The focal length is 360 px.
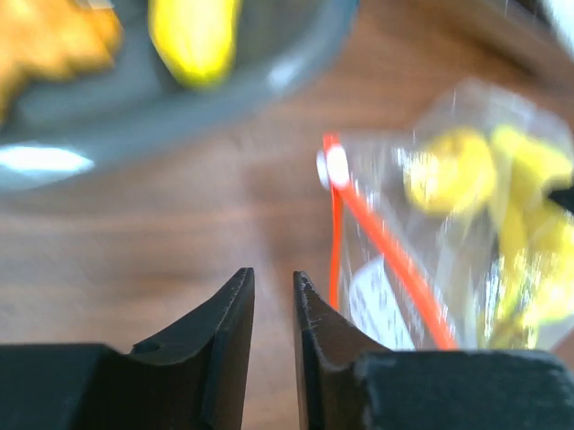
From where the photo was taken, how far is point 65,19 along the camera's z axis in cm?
18.5

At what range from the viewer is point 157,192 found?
0.723 feet

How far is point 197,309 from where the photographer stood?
103mm

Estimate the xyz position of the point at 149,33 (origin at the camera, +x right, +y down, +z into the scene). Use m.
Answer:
(-0.083, -0.109, 0.214)

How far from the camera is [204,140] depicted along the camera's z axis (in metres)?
0.23

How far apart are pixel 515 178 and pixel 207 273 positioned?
24.2 cm

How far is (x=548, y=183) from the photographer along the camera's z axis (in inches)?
10.19

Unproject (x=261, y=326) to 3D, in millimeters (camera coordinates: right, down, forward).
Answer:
(-17, 78, 247)

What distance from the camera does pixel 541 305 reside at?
0.29 m

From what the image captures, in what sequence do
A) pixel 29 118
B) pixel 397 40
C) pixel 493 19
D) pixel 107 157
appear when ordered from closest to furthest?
pixel 107 157
pixel 29 118
pixel 493 19
pixel 397 40

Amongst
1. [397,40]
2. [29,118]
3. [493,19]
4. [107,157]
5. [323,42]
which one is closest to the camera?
[107,157]

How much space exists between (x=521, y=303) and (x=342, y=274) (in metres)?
0.16

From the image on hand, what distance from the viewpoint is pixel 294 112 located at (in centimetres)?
25.2

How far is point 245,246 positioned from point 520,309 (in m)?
0.24

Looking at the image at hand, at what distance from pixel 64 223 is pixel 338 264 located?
18.1 centimetres

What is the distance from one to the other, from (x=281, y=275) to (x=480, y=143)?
17.2cm

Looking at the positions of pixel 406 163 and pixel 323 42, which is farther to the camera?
pixel 406 163

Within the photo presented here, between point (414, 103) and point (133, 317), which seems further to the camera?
point (414, 103)

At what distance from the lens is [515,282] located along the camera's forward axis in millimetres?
296

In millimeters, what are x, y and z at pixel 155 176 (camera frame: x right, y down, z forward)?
(-80, -23, 220)

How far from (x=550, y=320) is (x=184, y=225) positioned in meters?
0.31

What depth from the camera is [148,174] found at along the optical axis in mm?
218

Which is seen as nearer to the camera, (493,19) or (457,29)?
(493,19)
